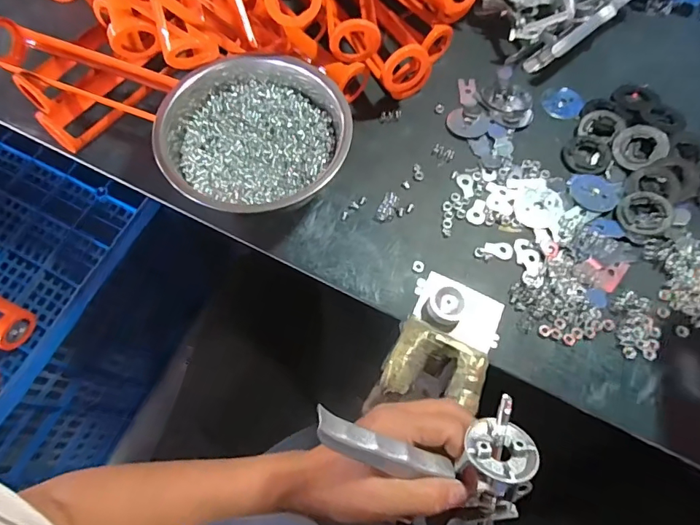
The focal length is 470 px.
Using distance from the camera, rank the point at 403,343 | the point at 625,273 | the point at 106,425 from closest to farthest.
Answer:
the point at 403,343 → the point at 625,273 → the point at 106,425

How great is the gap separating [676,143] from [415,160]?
270 millimetres

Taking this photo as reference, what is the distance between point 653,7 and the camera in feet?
2.066

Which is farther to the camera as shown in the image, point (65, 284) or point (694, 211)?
point (65, 284)

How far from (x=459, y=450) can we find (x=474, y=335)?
14.0 cm

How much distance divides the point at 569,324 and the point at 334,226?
0.239 meters

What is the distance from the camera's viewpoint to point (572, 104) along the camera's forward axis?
555 millimetres

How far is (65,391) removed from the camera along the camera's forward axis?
2.272 ft

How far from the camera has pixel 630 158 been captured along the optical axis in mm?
518

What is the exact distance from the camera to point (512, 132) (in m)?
0.534

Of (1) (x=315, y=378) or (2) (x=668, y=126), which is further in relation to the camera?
(1) (x=315, y=378)

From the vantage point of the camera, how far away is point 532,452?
1.042 feet

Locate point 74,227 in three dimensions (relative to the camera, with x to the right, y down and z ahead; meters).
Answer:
(-0.415, -0.053, 0.662)

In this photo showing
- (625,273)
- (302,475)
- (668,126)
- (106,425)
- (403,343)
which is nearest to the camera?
(302,475)

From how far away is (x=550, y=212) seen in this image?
493 mm

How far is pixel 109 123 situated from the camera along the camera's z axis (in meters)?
0.487

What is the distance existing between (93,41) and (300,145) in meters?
0.320

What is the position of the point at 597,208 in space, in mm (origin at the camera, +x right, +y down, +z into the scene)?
(250, -57, 495)

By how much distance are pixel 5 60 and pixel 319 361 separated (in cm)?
55.1

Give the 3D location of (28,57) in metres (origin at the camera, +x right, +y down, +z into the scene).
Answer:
(-0.394, -0.250, 0.522)

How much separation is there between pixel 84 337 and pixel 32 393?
0.095 m

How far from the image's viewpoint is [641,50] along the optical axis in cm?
60.1

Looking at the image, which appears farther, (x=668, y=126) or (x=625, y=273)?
(x=668, y=126)
